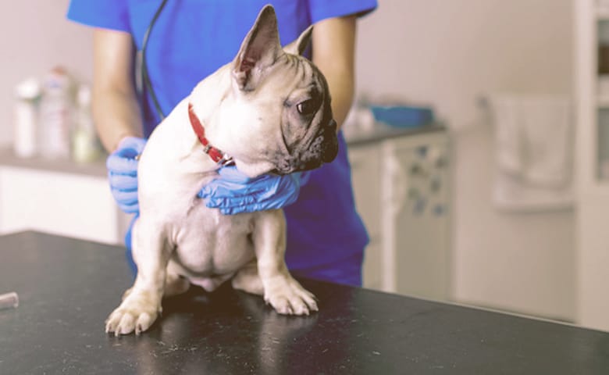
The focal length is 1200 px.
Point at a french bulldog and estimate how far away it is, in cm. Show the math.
Location: (192, 155)
Endpoints: (138, 333), (307, 29)
Size in pixels = √((307 − 138)² + (333 − 29)²) = 348 px
Physical size ≈ 45.2 cm
Depth = focal length × physical size ÷ size in pixels = 1200 × 45.2 ÷ 348 = 155.9 cm
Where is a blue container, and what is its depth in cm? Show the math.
Location: (403, 116)
Endpoints: (372, 113), (432, 118)
Size in pixels = √((432 − 372)² + (118 − 113)²) = 60 px
Physical size ≈ 16.3 cm
Depth = focal length × physical size ÷ size in pixels = 1200 × 16.3 ÷ 60 = 326.0 cm
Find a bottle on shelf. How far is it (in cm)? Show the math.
Location: (56, 114)
Endpoints: (54, 158), (58, 67)
Size in pixels = √((58 − 54)² + (158 − 67)²) = 91 px
Physical size ≈ 20.7 cm
Depth = focal length × physical size ÷ size in pixels = 1200 × 20.7 ÷ 91 = 273.0 cm
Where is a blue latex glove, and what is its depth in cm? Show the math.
Location: (251, 191)
Endpoints: (197, 194), (308, 179)
Size in pixels = √((308 − 197)² + (194 − 179)²) = 112 px
Physical size ≈ 14.5 cm
Depth = focal length × physical size ÷ size in pixels = 1200 × 14.5 ÷ 112 = 155.4 cm
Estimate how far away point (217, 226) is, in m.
1.599
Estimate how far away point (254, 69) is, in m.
1.486
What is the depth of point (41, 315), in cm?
162.7
